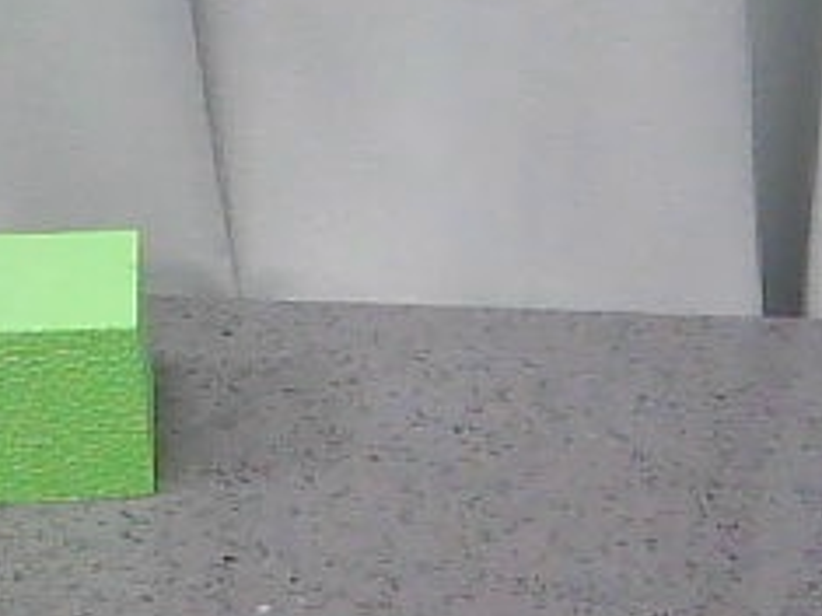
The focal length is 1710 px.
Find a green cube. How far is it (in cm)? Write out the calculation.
Position in the image: (33, 320)
Edge pixels: (32, 237), (41, 499)
Apparent size = sqrt((41 - 32)^2 + (499 - 237)^2) = 262 px
Real size: about 8.1 cm
Depth = focal length * real size / apparent size = 1710 * 8.1 / 262 = 52.9 cm
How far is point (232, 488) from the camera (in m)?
0.537
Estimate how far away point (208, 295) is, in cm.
63.4
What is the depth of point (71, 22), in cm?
56.3
